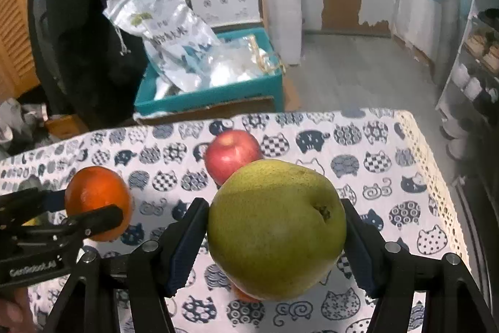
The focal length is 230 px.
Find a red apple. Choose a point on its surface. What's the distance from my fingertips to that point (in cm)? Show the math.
Where the fingertips would meet: at (272, 207), depth ≈ 12.9 cm
Red apple: at (235, 148), depth ≈ 25.3 cm
Forward = object depth − fingertip depth = 25.3 − 12.9 = 12.4 cm
Right of the fingertips ≈ -4.1 cm
Down from the fingertips ≈ -3.3 cm
Straight-line distance = √(forward² + right² + down²) = √(12.4² + (-4.1)² + (-3.3)²) = 13.5 cm
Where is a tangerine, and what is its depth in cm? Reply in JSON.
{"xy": [95, 186], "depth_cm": 13.3}
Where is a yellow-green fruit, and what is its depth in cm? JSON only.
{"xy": [277, 216], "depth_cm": 7.6}
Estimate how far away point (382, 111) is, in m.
0.32
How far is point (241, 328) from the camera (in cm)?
17.6
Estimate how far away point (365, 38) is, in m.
1.40
